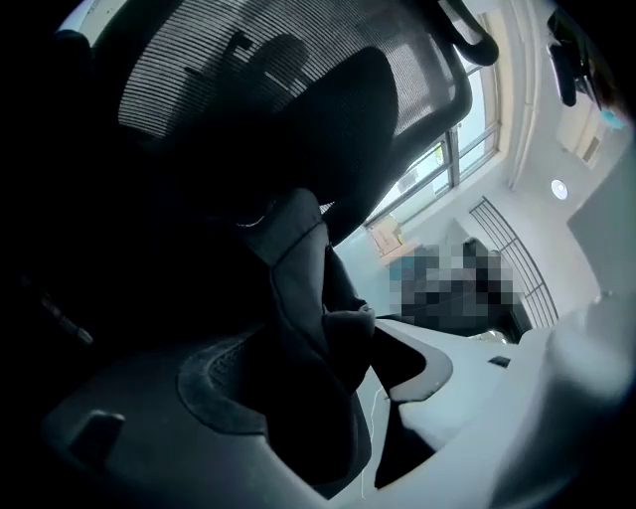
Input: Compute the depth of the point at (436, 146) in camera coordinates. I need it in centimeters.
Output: ~203.8 cm.
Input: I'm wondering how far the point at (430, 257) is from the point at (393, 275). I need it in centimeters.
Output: ~83.2 cm.
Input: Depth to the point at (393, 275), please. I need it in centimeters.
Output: ~284.1 cm.
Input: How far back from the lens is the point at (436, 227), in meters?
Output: ~3.802 m.
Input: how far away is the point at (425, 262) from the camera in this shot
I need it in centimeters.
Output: ~253.2 cm.
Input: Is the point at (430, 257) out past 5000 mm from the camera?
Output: No.
